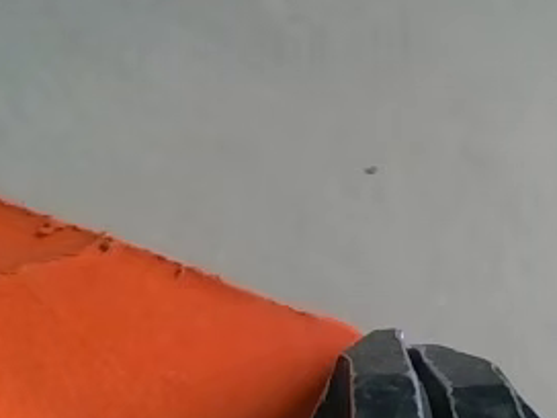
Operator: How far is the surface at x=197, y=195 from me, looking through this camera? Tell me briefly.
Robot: Close to 0.124 meters.
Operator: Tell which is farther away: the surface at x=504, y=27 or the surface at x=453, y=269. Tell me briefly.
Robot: the surface at x=504, y=27
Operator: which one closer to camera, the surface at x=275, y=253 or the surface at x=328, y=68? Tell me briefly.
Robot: Should be the surface at x=275, y=253.
